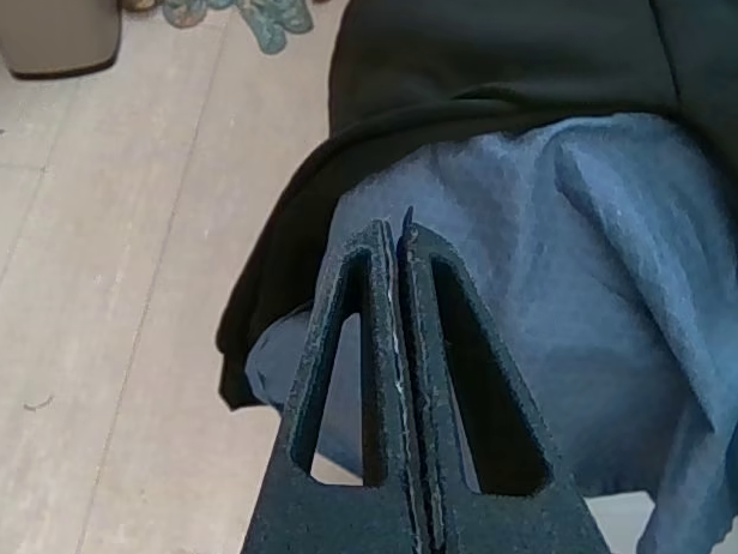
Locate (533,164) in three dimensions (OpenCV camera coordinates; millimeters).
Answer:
(71, -49, 340)

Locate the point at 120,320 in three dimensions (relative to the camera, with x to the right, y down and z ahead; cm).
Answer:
(-31.7, 5.5, 96.8)

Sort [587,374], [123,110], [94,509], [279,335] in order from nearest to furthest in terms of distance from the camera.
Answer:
[587,374] → [279,335] → [94,509] → [123,110]

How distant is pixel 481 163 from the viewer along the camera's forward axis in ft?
1.143

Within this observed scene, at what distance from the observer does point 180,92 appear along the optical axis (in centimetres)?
118.3

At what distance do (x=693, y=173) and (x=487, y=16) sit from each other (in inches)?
4.97

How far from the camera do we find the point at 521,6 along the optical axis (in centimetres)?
38.1

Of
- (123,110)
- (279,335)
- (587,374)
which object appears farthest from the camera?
(123,110)

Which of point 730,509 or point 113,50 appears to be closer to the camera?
point 730,509

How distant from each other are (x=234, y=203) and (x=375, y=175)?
28.16 inches

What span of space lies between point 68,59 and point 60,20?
74 millimetres

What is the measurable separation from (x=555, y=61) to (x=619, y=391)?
0.152m

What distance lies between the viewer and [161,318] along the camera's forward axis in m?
0.970

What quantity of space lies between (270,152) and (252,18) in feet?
0.937

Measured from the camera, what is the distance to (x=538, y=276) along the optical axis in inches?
13.35

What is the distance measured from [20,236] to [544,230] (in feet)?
2.932

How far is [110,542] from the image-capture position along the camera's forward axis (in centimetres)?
82.6

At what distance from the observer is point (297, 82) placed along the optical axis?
46.82 inches

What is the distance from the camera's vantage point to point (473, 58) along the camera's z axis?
0.378 meters

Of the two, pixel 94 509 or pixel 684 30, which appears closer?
pixel 684 30

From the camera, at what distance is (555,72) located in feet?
1.177

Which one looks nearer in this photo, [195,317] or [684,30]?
[684,30]

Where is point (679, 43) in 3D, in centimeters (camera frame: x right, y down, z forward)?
(14.0, -10.6, 35.4)
